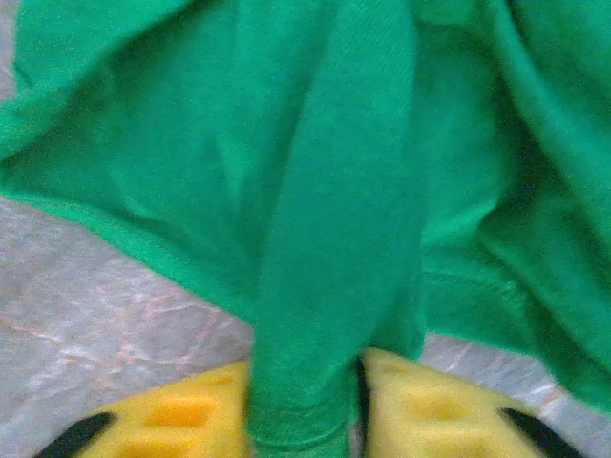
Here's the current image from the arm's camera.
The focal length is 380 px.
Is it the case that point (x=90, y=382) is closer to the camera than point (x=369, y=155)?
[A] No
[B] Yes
A
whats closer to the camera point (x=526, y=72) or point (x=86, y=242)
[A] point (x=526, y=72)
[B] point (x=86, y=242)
A
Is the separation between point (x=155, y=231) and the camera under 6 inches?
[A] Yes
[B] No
A
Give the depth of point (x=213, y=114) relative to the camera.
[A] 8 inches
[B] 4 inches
B
